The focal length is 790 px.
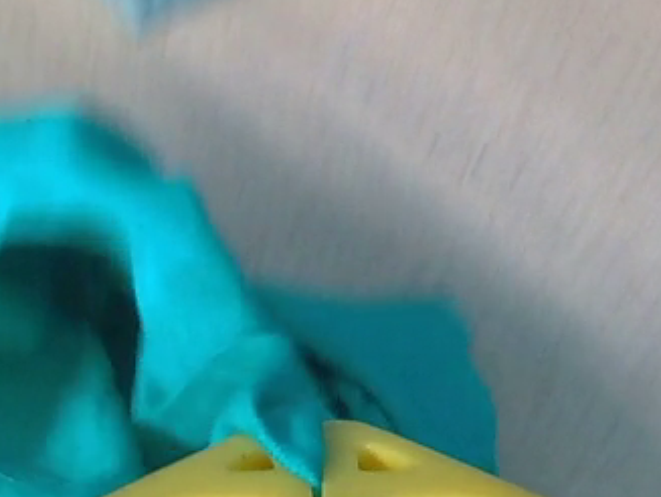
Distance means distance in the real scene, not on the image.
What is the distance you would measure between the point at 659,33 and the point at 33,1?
406 mm

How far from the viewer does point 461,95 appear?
462 mm

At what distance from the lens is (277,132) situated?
44.9 centimetres

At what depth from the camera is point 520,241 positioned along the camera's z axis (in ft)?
1.348

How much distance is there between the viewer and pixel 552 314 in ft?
1.280

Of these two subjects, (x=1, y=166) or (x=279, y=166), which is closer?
(x=1, y=166)

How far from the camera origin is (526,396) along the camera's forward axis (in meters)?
0.369

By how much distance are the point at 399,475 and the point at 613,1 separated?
0.495 metres

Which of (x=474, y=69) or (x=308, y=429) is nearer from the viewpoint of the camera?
(x=308, y=429)

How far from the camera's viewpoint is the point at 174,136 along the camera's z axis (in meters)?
0.447

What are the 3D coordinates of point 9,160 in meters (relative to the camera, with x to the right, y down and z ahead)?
(-0.079, -0.021, 0.190)

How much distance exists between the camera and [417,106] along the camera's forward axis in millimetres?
458

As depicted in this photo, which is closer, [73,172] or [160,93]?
[73,172]

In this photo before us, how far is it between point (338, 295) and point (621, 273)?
14.2 cm

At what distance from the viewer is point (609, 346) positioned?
0.381m

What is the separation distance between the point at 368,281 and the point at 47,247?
0.216 m

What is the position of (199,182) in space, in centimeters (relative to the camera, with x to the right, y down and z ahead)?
(-7.2, -3.6, 43.1)
